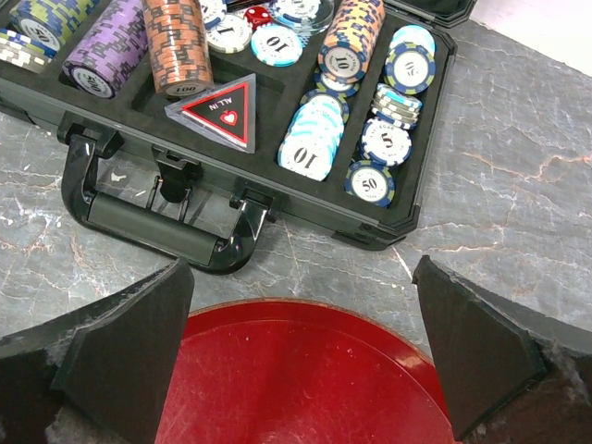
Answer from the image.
Measured from the camera, the spot at pixel (590, 186) is 38 cm away.
Depth comparison of the spot at pixel (164, 338) and the spot at pixel (404, 332): the farther is the spot at pixel (404, 332).
distance from the spot at pixel (164, 338) to the spot at pixel (404, 332) is roughly 22 cm
The spot at pixel (424, 232) appears at a camera distance of 33 cm.
From the viewpoint of this photo, the spot at pixel (169, 38) is 26 cm away.
The estimated depth of the spot at pixel (571, 268) from the camera is 34 cm.
